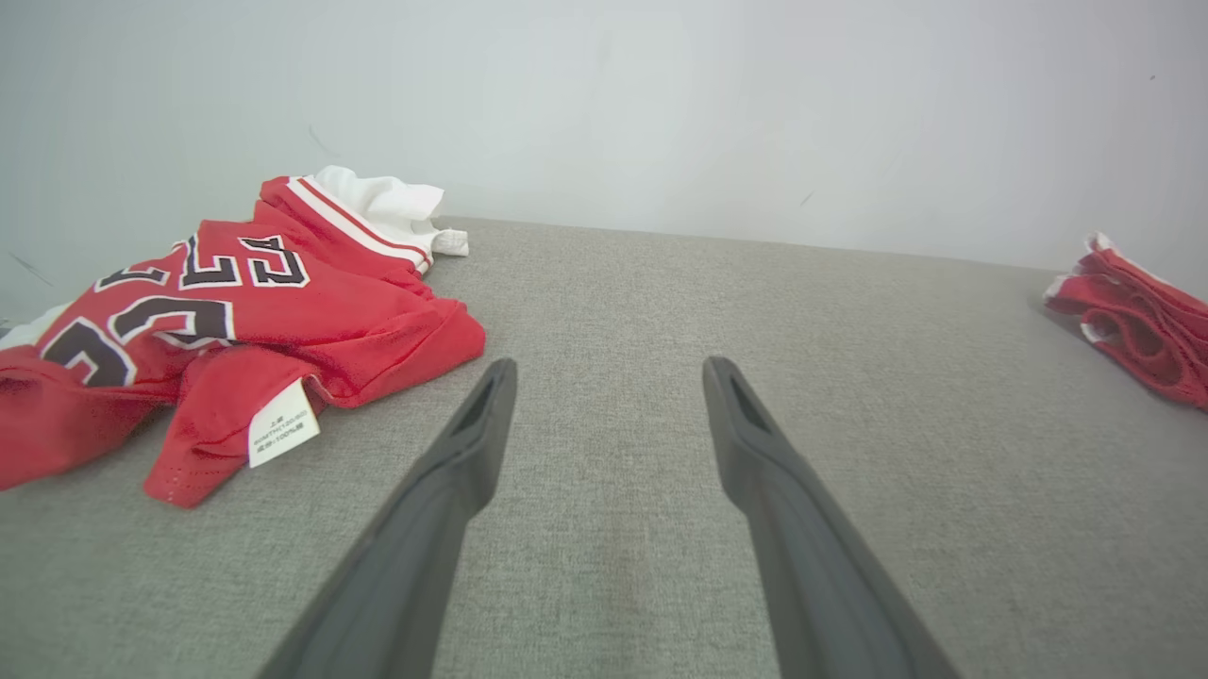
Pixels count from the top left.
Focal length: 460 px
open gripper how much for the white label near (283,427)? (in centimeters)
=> roughly 3cm
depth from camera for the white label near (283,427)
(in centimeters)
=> roughly 17cm
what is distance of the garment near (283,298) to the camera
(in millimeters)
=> roughly 208mm
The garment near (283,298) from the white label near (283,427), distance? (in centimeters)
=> roughly 7cm
